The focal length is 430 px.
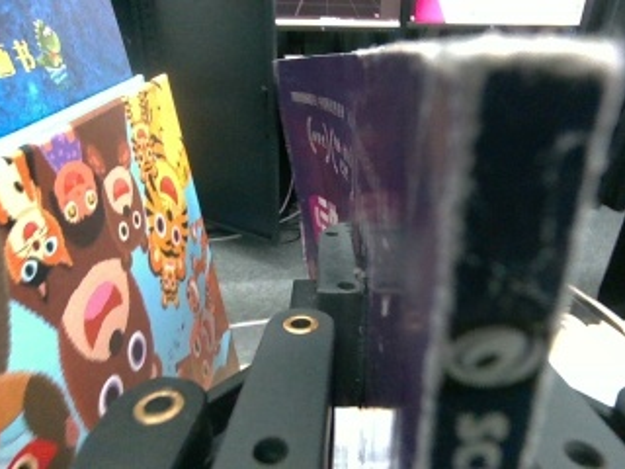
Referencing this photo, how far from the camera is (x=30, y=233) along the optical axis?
0.285 ft

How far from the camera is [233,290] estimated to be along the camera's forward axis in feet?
5.24

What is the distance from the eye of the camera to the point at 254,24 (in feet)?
4.31

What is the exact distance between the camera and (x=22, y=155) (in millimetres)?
87

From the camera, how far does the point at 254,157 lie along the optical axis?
5.028ft

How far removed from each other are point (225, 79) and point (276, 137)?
0.27 metres

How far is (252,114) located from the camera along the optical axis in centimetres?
145.9

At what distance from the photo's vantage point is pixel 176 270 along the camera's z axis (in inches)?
6.51

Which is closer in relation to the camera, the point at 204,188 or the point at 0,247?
the point at 0,247

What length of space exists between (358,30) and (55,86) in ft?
5.46

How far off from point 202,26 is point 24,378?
1.58 metres

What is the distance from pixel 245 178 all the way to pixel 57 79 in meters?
1.51

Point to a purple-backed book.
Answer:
(499, 243)

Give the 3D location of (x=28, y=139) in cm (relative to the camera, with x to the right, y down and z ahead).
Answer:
(-6.0, -2.0, 9.2)

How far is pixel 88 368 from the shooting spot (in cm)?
10.2

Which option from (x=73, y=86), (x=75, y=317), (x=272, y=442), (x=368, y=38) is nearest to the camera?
(x=272, y=442)

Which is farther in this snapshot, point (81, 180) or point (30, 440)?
point (81, 180)

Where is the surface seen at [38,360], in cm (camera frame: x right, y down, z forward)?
(-5.5, 2.5, 8.6)
